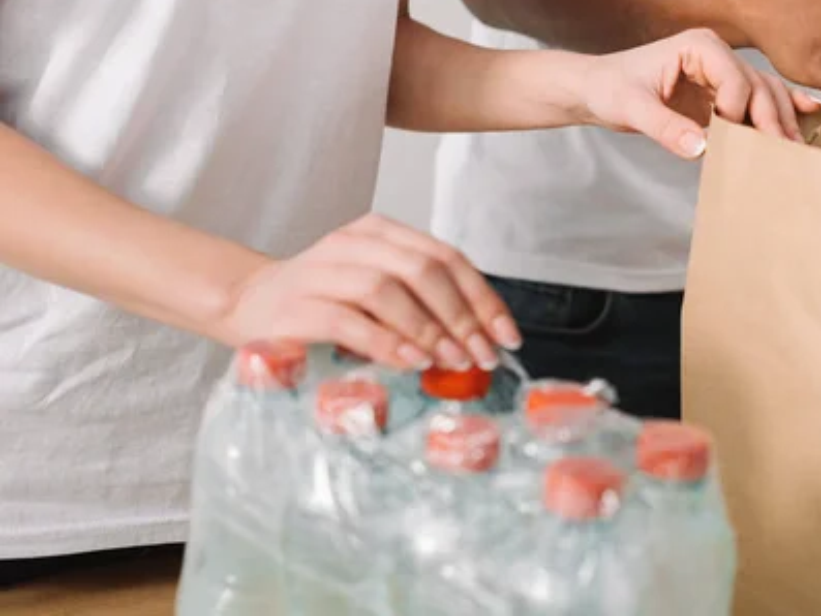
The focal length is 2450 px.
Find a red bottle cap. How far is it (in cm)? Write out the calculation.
Pixel: (584, 488)
Endpoints: (544, 490), (623, 486)
Size in the image = √((623 − 544)² + (490 − 486)²) = 79 px
True size ≈ 3.0 cm
Depth = focal length × true size ÷ size in the image = 2450 × 3.0 ÷ 79 = 93.0 cm
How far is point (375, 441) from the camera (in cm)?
101.0
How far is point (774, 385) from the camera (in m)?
1.128
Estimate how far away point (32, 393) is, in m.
1.351
